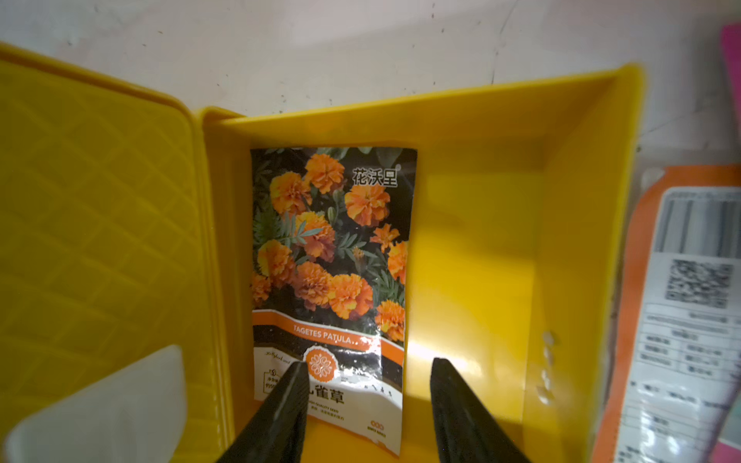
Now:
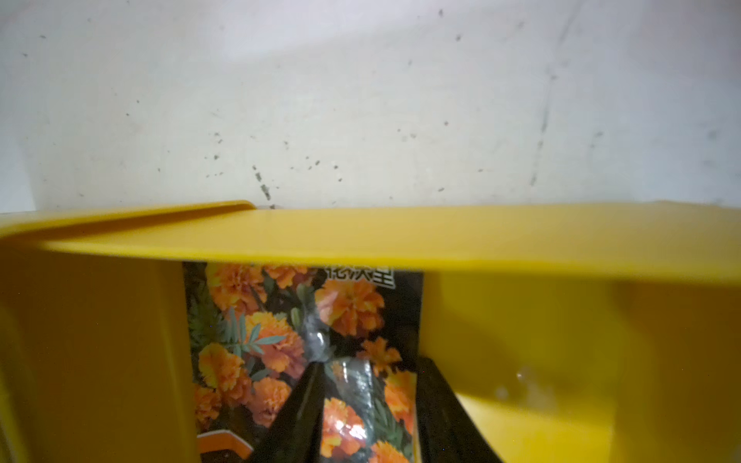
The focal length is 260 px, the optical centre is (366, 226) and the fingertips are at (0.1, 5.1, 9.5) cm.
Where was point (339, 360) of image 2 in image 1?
[358, 244]
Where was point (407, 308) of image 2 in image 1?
[404, 199]
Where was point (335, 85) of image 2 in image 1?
[364, 62]
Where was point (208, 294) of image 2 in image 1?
[270, 203]
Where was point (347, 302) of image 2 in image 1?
[366, 201]
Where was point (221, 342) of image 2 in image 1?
[276, 238]
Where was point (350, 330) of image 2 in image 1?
[366, 222]
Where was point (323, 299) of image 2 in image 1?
[350, 200]
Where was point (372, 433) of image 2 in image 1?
[378, 297]
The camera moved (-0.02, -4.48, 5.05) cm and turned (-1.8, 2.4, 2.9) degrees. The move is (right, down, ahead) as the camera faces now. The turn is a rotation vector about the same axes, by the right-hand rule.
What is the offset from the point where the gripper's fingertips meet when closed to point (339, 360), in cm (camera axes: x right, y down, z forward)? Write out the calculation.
In image 1: (358, 244)
Lens distortion: small
Without the rotation = (358, 244) rotated by (1.8, -2.4, -2.9) degrees = (348, 236)
Disparity in y = 236 - 360 = -124 px
Pixels from centre = 236 - 226 = 10 px
Depth = (focal length × move down - pixels from centre × move ahead) / disparity = (260 × (-4.48) - 10 × 5.05) / (-124) = (-1164.8 - 50.5) / (-124) = -1215.3 / (-124) = 9.8 cm
Right of the camera ≈ -1.0 cm
Down from the camera ≈ 4.7 cm
From the fingertips = (right, down, depth) - fingertips = (-1.0, 4.7, 9.8) - (0.1, 5.1, 9.5) = (-1.1, -0.4, 0.3) cm
Between the fingers? yes
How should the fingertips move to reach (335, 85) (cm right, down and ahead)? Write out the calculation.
In image 1: (364, 62)
Lens distortion: small, but non-square pixels can throw off triangulation
Depth by eye ≈ 9.5 cm
Right of the camera ≈ -1.1 cm
Down from the camera ≈ -4.8 cm
From the fingertips = (right, down, depth) - fingertips = (-1.1, -4.8, 9.5) - (0.1, 5.1, 9.5) = (-1.2, -9.9, 0.0) cm
Between the fingers? no
